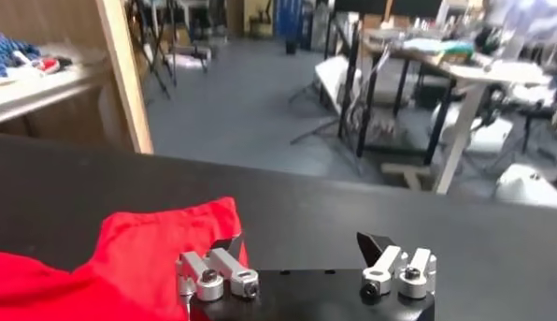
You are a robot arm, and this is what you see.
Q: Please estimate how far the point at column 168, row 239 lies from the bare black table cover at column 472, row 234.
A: 34.0 centimetres
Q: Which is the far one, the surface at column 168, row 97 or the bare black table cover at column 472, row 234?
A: The surface at column 168, row 97
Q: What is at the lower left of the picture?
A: It is a piece of bright red fabric lying on the table.
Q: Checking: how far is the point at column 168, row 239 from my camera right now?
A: 31.9 centimetres
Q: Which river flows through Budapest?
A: The Danube
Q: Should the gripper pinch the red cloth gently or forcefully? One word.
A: Gently
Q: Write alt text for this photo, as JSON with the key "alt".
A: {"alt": "A gripper over a black table with red fabric on it, in front of a cluttered workspace"}
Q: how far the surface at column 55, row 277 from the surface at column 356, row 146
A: 221.2 centimetres
